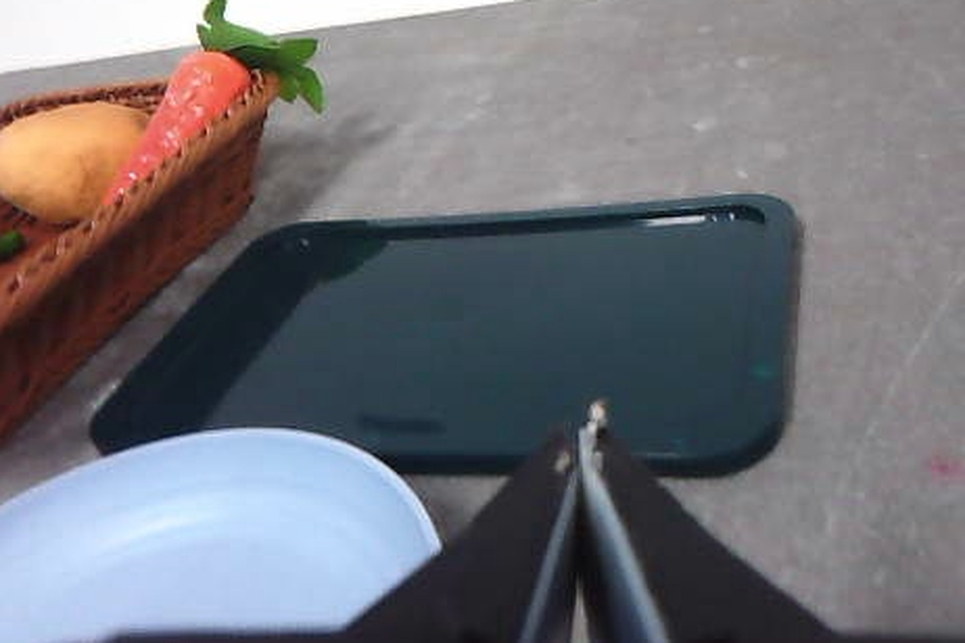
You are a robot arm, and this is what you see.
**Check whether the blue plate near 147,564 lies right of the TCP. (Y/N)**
N

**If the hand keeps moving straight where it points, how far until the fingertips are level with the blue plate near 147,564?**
139 millimeters

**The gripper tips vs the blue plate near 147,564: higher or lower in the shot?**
higher

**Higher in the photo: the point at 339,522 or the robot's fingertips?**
the robot's fingertips

